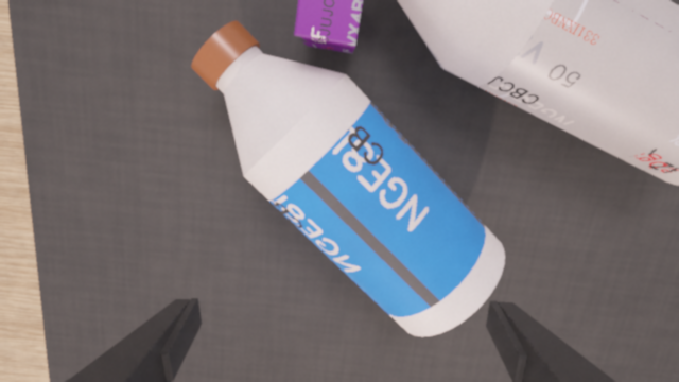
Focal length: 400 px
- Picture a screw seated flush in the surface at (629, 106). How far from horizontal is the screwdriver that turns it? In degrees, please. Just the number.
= 60
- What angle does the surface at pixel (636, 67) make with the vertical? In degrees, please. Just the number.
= 82
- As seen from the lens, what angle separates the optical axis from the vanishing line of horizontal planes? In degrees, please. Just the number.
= 74
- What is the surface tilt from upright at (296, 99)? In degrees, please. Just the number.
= 49
